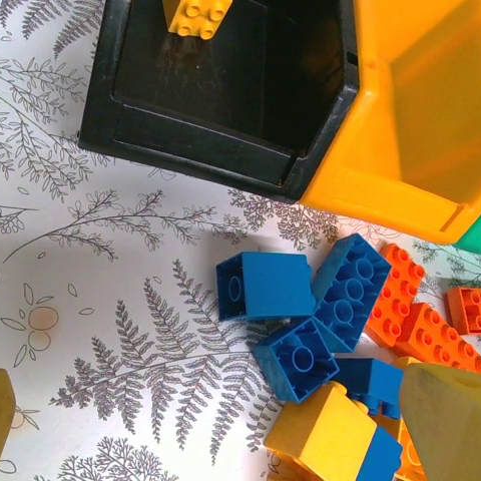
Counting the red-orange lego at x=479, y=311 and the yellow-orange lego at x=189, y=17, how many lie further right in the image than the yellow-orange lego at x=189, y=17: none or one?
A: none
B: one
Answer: B
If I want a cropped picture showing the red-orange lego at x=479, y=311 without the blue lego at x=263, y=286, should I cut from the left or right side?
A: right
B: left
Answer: B
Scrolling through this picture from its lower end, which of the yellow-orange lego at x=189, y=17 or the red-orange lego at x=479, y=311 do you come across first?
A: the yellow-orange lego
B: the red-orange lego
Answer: B
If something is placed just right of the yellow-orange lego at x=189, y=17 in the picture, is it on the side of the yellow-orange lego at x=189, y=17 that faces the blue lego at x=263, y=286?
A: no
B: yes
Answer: B
